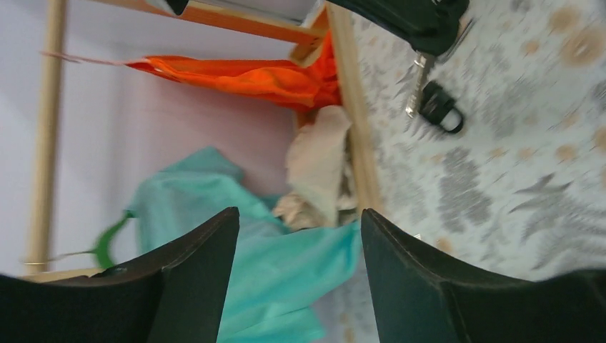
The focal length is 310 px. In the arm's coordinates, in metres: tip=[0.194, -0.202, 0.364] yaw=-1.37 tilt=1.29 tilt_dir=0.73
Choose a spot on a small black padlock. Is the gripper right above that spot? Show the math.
Small black padlock: at (436, 108)
Going straight down, the gripper lands at: (592, 210)
Error right in the image ≈ -0.164 m
Error up in the image ≈ 0.155 m
Image right, in the arm's axes = (cos(yaw), sin(yaw)) = (cos(-1.37), sin(-1.37)) = (0.199, -0.980)
Image up, in the arm's axes = (-sin(yaw), cos(yaw)) = (0.980, 0.199)
Move = error right × image right + error up × image up = -0.164 × (0.199, -0.980) + 0.155 × (0.980, 0.199) = (0.119, 0.192) m
Target = tip + move = (0.194, -0.202) + (0.119, 0.192) = (0.313, -0.010) m
Length of the move = √(0.119² + 0.192²) = 0.226 m
Lined up (within 0.02 m)? 0.226 ≥ 0.02, so no
